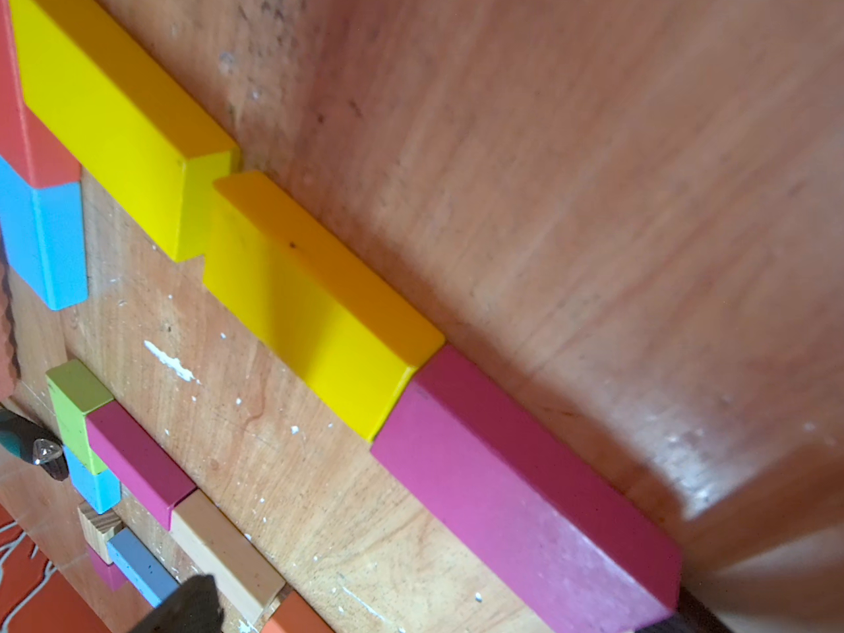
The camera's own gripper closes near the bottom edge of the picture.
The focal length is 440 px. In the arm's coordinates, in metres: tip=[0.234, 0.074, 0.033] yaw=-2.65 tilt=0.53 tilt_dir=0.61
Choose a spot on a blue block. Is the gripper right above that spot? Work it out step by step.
Blue block: at (41, 215)
Going straight down, the gripper lands at: (485, 509)
Error right in the image ≈ -0.158 m
Error up in the image ≈ 0.053 m
Image right, in the arm's axes = (cos(yaw), sin(yaw)) = (cos(-2.65), sin(-2.65)) = (-0.882, -0.472)
Image up, in the arm's axes = (-sin(yaw), cos(yaw)) = (0.472, -0.882)
Move = error right · image right + error up · image up = -0.158 · (-0.882, -0.472) + 0.053 · (0.472, -0.882) = (0.164, 0.028) m
Target = tip + move = (0.234, 0.074) + (0.164, 0.028) = (0.398, 0.102) m
Length of the move = √(0.164² + 0.028²) = 0.166 m
Lined up (within 0.02 m)? 0.166 ≥ 0.02, so no
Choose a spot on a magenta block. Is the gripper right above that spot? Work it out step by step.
Magenta block: at (537, 514)
Going straight down, the gripper lands at: (485, 509)
Error right in the image ≈ 0.017 m
Error up in the image ≈ 0.023 m
Image right, in the arm's axes = (cos(yaw), sin(yaw)) = (cos(-2.65), sin(-2.65)) = (-0.882, -0.472)
Image up, in the arm's axes = (-sin(yaw), cos(yaw)) = (0.472, -0.882)
Move = error right · image right + error up · image up = 0.017 · (-0.882, -0.472) + 0.023 · (0.472, -0.882) = (-0.004, -0.028) m
Target = tip + move = (0.234, 0.074) + (-0.004, -0.028) = (0.230, 0.046) m
Length of the move = √((-0.004)² + (-0.028)²) = 0.028 m
Lined up (within 0.02 m)? 0.028 ≥ 0.02, so no
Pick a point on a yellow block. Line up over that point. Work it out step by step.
Yellow block: at (120, 113)
Going straight down, the gripper lands at: (485, 509)
Error right in the image ≈ -0.088 m
Error up in the image ≈ 0.084 m
Image right, in the arm's axes = (cos(yaw), sin(yaw)) = (cos(-2.65), sin(-2.65)) = (-0.882, -0.472)
Image up, in the arm's axes = (-sin(yaw), cos(yaw)) = (0.472, -0.882)
Move = error right · image right + error up · image up = -0.088 · (-0.882, -0.472) + 0.084 · (0.472, -0.882) = (0.117, -0.033) m
Target = tip + move = (0.234, 0.074) + (0.117, -0.033) = (0.351, 0.041) m
Length of the move = √(0.117² + (-0.033)²) = 0.122 m
Already lined up (within 0.02 m)? 0.122 ≥ 0.02, so no
